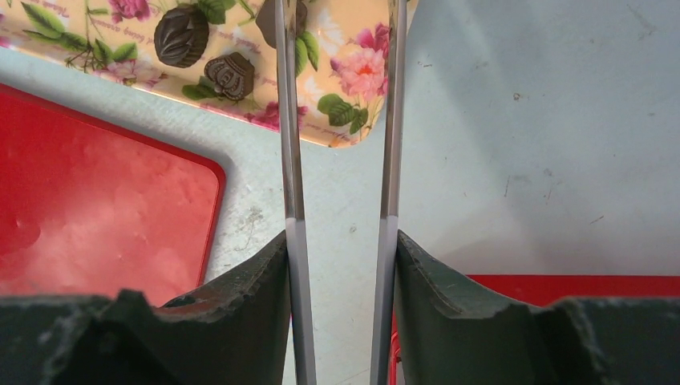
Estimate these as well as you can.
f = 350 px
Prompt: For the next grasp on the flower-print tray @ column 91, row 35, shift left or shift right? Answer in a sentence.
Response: In the photo, the flower-print tray is found to the left of the gripper.

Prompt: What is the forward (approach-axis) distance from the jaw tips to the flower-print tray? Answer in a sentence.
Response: The flower-print tray lies ahead of the gripper tips, along the gripper axis, by 0.12 m.

